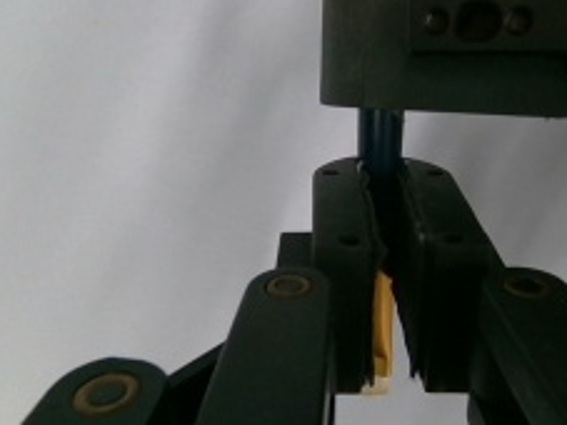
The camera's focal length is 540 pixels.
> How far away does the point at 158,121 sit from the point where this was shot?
Roughly 0.155 m
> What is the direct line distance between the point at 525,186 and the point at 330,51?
Roughly 0.115 m
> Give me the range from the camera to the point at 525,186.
Roughly 0.164 m
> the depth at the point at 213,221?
Roughly 0.163 m
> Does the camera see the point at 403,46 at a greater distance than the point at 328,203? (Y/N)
N
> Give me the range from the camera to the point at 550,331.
Roughly 0.062 m
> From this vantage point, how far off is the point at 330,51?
Roughly 0.073 m
